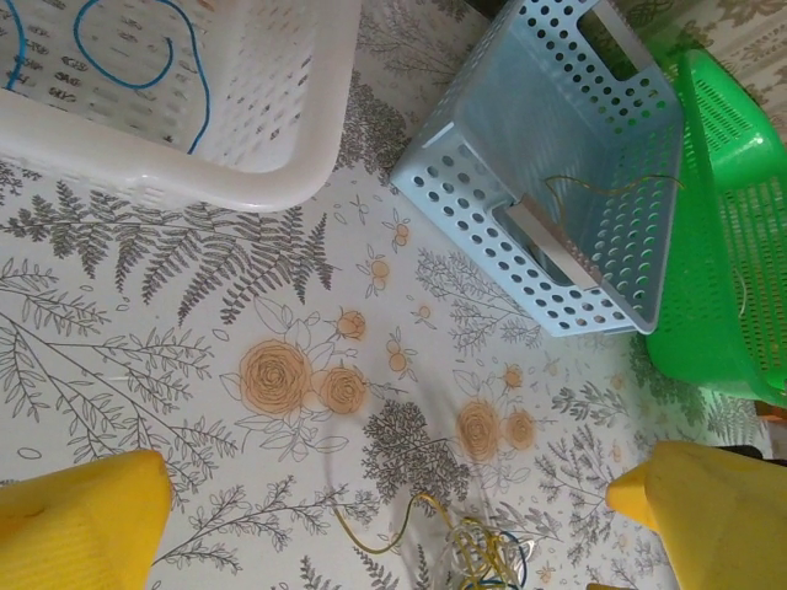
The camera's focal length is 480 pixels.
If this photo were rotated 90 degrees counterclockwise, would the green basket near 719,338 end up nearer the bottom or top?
Top.

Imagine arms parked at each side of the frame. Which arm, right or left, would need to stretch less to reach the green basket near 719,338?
Right.

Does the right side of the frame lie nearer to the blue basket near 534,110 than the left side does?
Yes.

